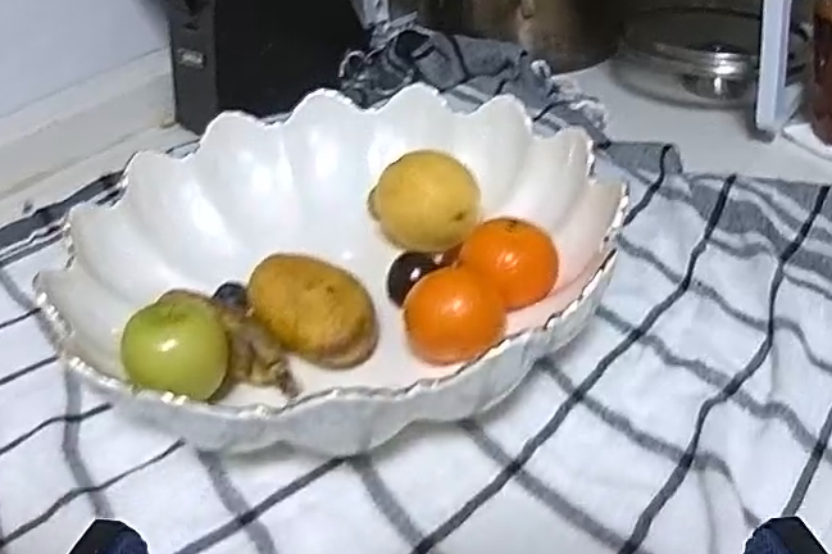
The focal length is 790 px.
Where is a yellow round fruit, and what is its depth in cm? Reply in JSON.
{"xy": [424, 198], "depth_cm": 41.4}
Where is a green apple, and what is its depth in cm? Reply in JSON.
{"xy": [174, 348], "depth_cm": 32.4}
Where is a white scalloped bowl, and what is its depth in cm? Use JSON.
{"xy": [332, 153], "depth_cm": 48.9}
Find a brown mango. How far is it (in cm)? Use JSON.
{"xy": [313, 309], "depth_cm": 35.9}
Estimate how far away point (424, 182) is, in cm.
41.4
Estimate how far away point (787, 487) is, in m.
0.298
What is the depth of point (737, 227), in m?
0.441
